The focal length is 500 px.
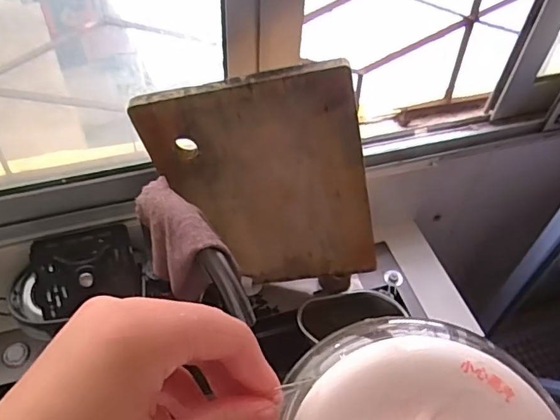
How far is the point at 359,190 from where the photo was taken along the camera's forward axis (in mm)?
641

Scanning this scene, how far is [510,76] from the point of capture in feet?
2.598

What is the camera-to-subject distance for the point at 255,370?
197 millimetres

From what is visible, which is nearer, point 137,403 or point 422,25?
point 137,403

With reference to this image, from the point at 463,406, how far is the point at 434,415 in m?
0.011

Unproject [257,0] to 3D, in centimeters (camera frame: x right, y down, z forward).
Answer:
(-2.3, -21.8, 52.4)

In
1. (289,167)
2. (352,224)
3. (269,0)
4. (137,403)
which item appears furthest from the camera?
(352,224)

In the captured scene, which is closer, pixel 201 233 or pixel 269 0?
pixel 201 233

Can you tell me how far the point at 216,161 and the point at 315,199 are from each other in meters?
0.139

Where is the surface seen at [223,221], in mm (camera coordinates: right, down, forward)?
(-77, 15, 683)

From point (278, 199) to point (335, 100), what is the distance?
0.164 metres

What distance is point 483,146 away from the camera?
853 mm

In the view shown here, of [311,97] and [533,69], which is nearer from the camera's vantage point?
[311,97]

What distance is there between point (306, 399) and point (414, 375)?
0.137 feet

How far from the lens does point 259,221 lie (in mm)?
689

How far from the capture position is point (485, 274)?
3.309ft

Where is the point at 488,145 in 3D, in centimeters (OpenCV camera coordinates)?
(35.1, -10.9, 85.4)

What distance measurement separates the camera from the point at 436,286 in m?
0.830

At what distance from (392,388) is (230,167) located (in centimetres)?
45.3

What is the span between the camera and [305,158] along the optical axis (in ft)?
1.975

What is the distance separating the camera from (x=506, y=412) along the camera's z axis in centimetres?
18.1

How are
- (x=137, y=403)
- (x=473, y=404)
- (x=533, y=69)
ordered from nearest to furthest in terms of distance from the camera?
1. (x=137, y=403)
2. (x=473, y=404)
3. (x=533, y=69)

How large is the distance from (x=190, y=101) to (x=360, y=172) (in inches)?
8.77
